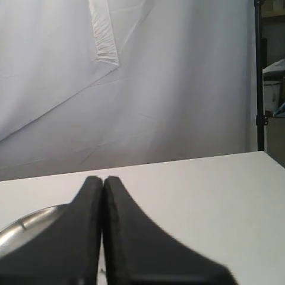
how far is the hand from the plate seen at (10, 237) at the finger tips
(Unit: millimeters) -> Something like 431 mm.
